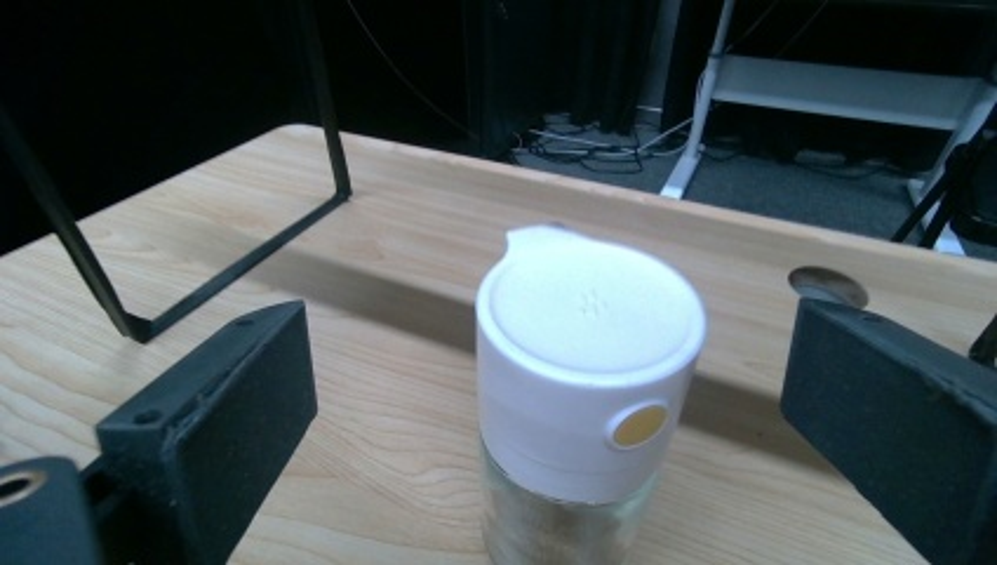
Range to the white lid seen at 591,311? approx. 4.8 in
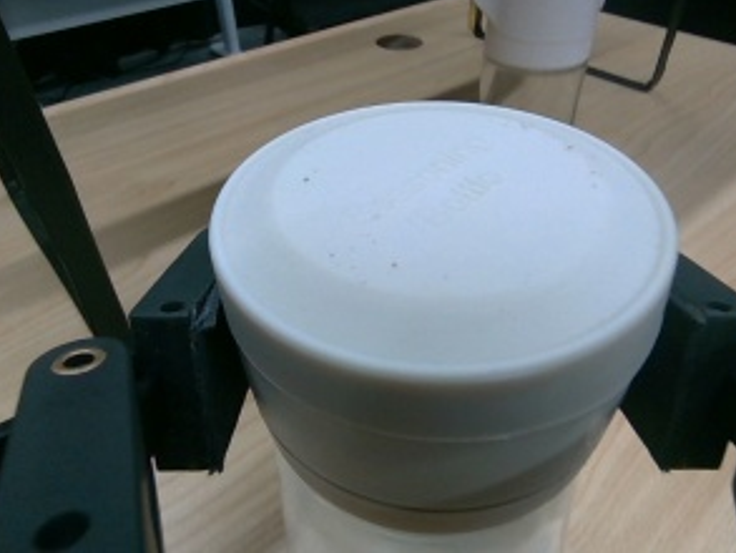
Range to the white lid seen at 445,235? approx. 2.9 in
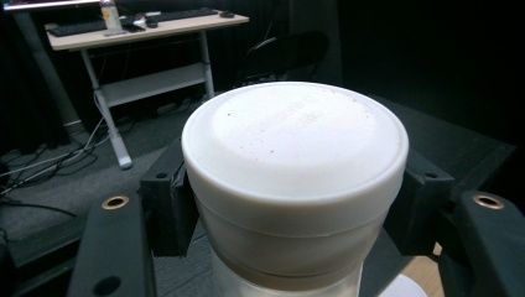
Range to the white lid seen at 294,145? approx. 2.8 in
